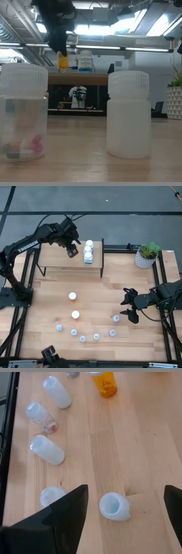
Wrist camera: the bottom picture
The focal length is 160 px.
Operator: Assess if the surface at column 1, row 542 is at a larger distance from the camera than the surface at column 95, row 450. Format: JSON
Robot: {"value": false}
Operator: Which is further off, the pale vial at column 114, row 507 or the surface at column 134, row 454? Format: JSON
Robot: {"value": "surface at column 134, row 454"}
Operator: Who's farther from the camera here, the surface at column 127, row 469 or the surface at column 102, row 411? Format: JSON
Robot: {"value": "surface at column 102, row 411"}
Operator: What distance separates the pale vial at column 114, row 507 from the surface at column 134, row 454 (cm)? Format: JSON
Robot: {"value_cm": 11.0}
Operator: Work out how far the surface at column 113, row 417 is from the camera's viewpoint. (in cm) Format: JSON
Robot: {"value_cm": 31.5}
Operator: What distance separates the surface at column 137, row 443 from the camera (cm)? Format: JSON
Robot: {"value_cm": 27.7}
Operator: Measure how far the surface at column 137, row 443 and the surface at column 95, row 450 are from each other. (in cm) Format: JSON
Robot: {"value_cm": 7.7}
